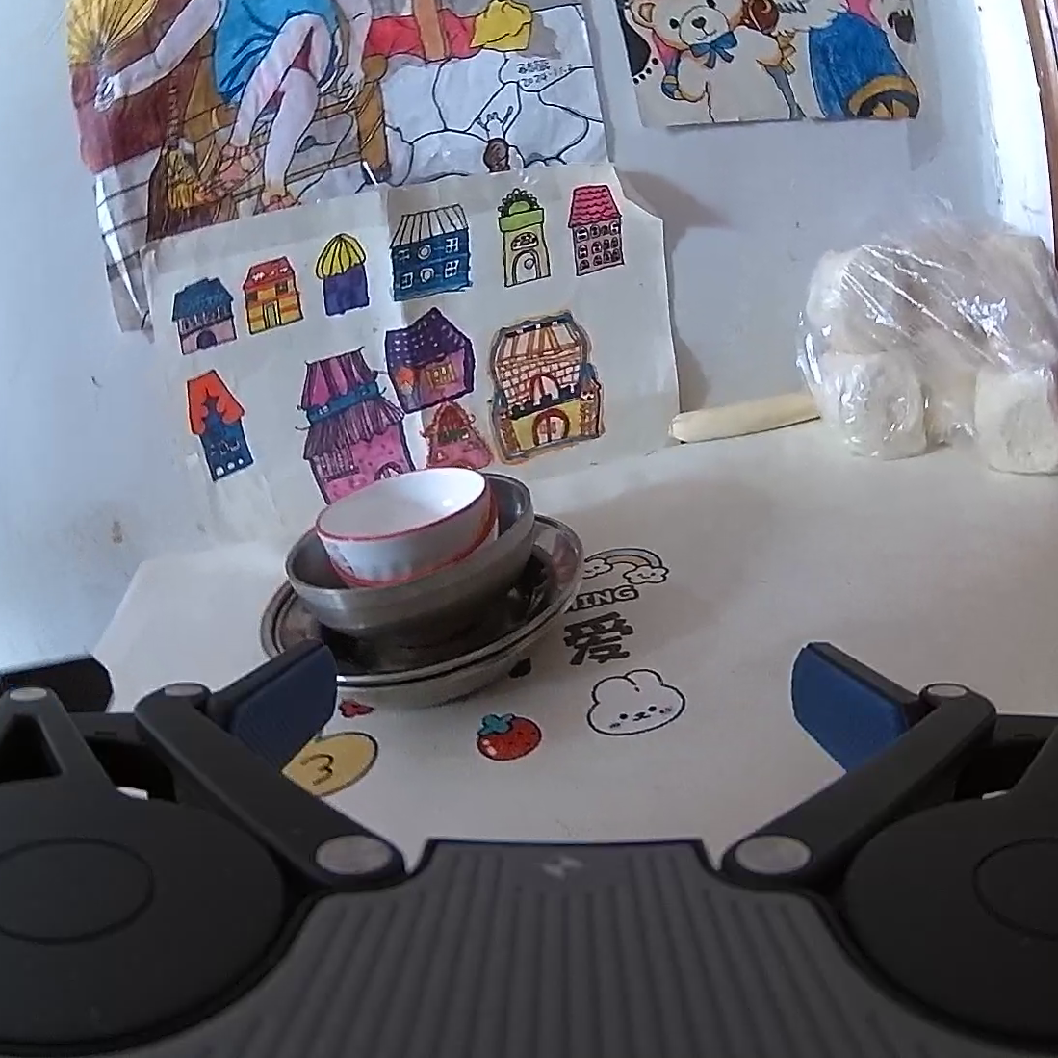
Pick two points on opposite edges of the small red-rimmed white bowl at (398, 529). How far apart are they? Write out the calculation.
True span: about 8.3 cm
Edges: (327, 553), (492, 497)
Span in the image = sqrt((492 - 327)^2 + (553 - 497)^2) = 174 px
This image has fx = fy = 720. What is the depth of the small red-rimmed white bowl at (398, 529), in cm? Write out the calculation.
Distance = focal length * true span / span in the image = 720 * 8.3 / 174 = 34.3 cm
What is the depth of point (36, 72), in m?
0.36
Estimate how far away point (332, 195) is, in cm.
44.7
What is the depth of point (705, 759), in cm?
25.3
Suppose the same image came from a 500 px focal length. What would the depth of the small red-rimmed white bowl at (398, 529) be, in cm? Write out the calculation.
Distance = focal length * true span / span in the image = 500 * 8.3 / 174 = 23.9 cm
